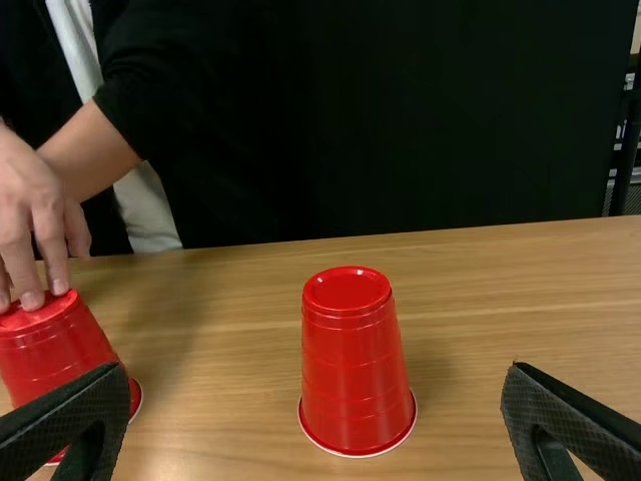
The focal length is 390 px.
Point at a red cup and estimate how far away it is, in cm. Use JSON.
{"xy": [357, 408], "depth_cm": 26.8}
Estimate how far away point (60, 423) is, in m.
0.071
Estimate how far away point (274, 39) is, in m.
0.618
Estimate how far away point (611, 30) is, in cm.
63.4
